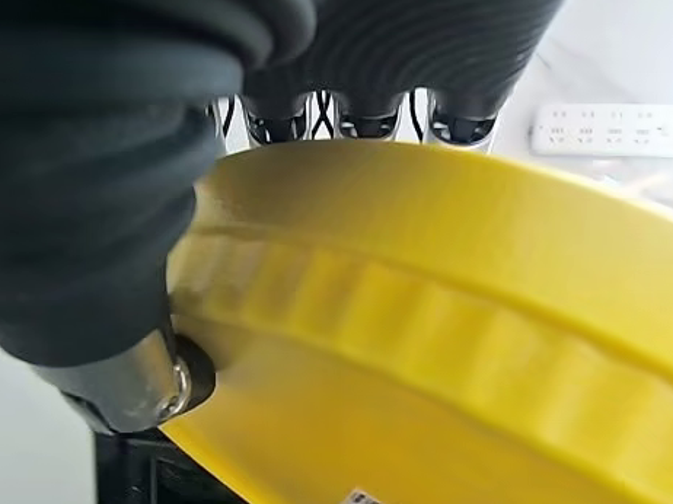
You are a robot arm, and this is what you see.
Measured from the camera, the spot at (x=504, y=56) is 0.082m away.
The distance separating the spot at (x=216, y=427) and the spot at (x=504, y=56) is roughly 0.111m.
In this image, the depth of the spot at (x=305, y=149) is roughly 0.094m.
